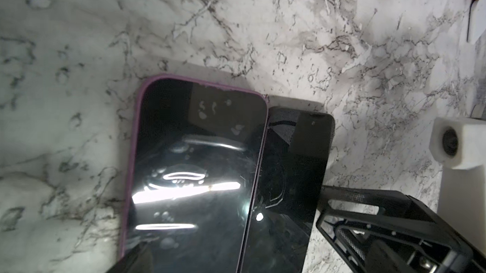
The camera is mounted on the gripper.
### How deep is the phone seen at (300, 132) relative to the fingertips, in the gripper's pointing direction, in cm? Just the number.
8.2

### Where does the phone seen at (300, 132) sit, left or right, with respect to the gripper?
right

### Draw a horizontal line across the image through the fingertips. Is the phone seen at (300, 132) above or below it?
above

